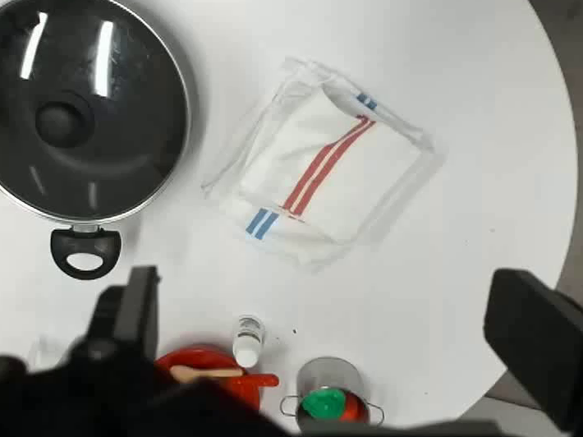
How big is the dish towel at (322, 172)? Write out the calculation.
Real size ≈ 22.0 cm
Opposite edges: (270, 251), (372, 99)
Apparent size = √((372 − 270)² + (251 − 99)²) = 183 px
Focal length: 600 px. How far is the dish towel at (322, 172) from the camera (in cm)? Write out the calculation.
Depth = focal length × real size / apparent size = 600 × 22.0 / 183 = 72.1 cm
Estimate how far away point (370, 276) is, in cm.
77.2
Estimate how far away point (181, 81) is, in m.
0.604
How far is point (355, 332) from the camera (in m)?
0.807
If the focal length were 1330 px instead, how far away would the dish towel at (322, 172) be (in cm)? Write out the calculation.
Depth = focal length × real size / apparent size = 1330 × 22.0 / 183 = 159.9 cm
